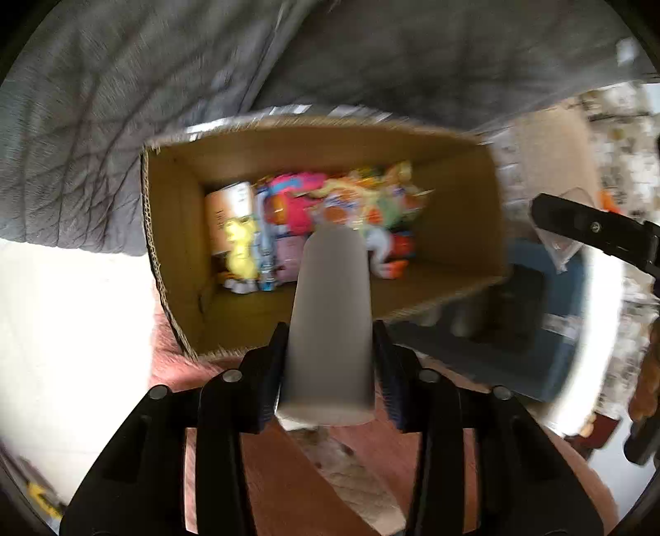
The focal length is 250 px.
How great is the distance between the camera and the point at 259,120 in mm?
184

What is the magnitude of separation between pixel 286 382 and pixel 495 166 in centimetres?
32.8

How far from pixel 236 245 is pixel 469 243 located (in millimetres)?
340

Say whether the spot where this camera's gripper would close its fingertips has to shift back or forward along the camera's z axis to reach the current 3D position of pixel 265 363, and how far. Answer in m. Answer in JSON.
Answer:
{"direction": "back", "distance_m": 0.049}

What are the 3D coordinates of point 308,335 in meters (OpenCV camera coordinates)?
(-0.009, 0.027, 0.100)

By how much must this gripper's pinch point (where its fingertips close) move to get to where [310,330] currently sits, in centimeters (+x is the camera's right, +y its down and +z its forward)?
(-0.9, -0.9, -3.0)

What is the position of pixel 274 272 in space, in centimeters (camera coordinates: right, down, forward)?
(-8.6, 0.6, 36.9)

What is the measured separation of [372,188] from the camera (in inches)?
15.48

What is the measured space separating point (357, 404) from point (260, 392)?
35 mm

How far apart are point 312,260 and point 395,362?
0.065 m

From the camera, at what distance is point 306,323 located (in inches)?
4.10

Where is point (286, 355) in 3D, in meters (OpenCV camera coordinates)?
(-0.018, 0.035, 0.097)

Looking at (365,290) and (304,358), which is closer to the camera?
(304,358)

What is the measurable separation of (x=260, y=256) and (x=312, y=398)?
0.993 feet

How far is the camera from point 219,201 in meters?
0.336

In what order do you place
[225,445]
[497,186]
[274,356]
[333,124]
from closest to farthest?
[225,445]
[274,356]
[333,124]
[497,186]

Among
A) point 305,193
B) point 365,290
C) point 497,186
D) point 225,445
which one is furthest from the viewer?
point 305,193

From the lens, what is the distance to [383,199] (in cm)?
40.0

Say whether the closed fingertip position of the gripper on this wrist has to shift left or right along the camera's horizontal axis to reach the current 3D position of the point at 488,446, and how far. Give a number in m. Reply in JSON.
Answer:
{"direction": "right", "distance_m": 0.044}

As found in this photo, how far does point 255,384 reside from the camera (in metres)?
0.069

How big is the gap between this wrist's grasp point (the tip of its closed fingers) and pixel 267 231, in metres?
0.265

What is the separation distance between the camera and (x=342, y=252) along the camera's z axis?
12.5 centimetres

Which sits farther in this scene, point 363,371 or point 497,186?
point 497,186

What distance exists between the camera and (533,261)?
366 mm

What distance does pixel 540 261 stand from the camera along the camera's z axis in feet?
1.152

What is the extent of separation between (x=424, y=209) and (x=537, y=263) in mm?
246
